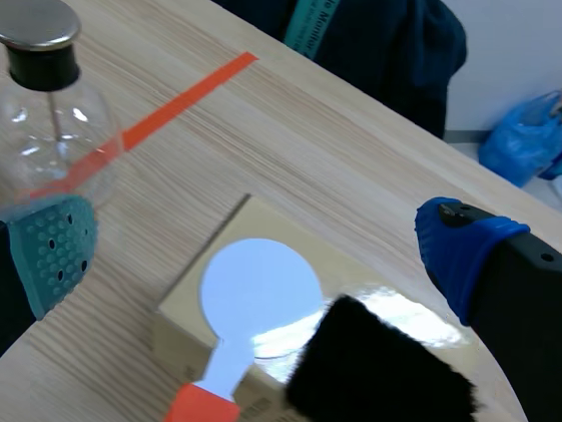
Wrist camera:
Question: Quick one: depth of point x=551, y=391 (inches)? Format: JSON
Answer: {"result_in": 2.7}

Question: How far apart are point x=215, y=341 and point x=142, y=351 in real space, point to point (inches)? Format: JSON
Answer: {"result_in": 4.4}

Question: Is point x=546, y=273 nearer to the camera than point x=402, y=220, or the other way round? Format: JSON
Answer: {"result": "point x=546, y=273"}

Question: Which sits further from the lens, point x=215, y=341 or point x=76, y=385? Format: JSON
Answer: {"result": "point x=76, y=385"}

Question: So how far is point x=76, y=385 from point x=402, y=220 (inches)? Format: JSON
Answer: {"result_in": 13.2}

